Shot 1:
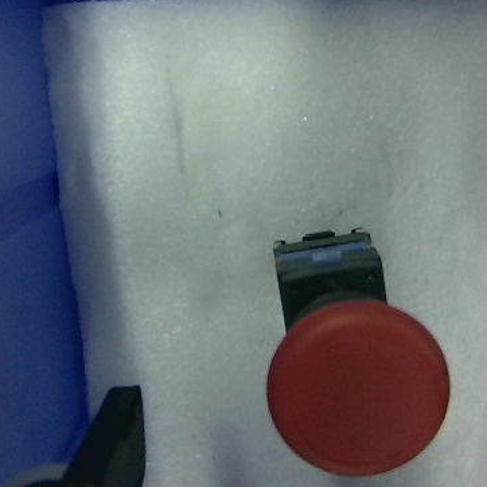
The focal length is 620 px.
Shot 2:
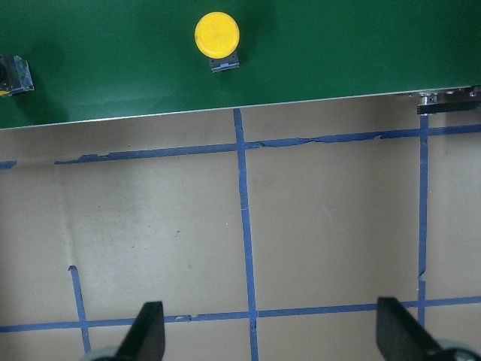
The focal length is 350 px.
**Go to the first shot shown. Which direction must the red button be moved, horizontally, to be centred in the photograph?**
left

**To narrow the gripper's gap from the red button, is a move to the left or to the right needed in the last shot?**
left

